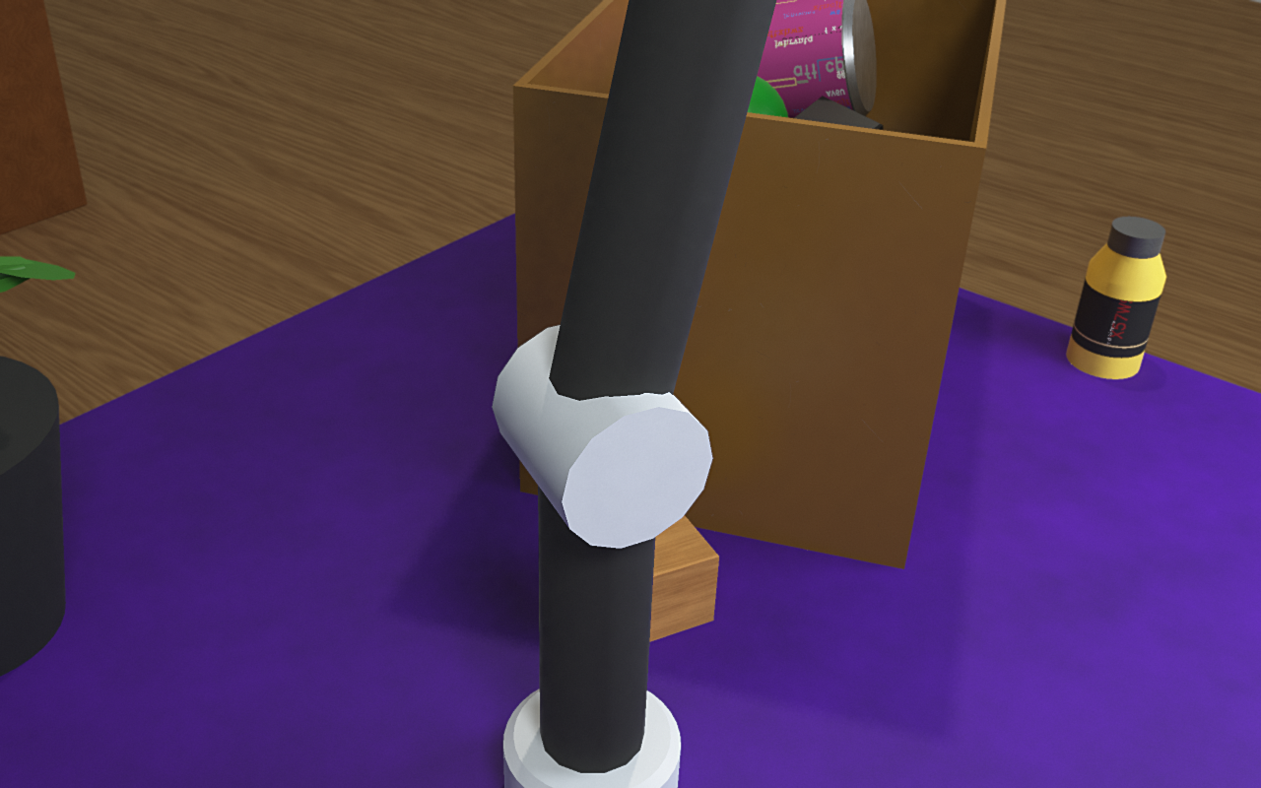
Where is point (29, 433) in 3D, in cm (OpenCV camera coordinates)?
(-24.3, 1.6, 52.4)

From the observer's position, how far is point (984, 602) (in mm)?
618

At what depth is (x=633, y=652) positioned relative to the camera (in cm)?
45.4

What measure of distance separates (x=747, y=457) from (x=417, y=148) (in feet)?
9.243

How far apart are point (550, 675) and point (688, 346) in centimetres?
19.4

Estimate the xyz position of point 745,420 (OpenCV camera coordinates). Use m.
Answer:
(0.055, 0.012, 0.615)

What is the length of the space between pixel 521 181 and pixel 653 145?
0.234 metres

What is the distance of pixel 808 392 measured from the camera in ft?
1.961

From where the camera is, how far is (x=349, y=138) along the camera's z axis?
10.954ft

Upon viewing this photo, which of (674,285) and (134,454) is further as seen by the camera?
(134,454)

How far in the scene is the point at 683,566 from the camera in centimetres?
57.1

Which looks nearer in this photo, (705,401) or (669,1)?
(669,1)

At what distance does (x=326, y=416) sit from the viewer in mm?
730

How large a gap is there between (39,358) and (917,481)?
218.7 cm

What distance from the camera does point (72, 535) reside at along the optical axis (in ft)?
2.089

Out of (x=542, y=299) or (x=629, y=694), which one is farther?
(x=542, y=299)

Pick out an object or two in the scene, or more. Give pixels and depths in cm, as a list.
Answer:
- bottle (1119, 300): 76.3 cm

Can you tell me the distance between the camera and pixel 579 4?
14.376 ft
